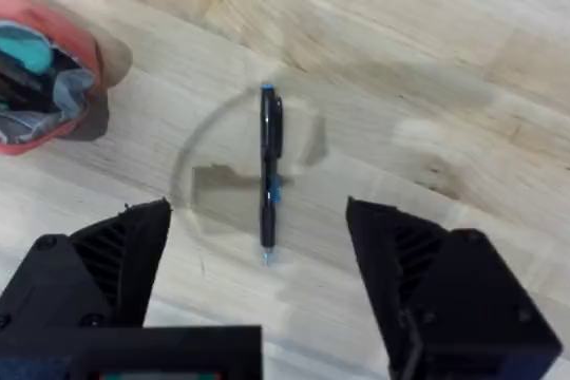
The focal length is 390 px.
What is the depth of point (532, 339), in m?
0.10
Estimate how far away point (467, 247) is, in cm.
12.7
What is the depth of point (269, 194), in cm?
30.8
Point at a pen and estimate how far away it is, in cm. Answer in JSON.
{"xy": [269, 174], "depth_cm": 30.5}
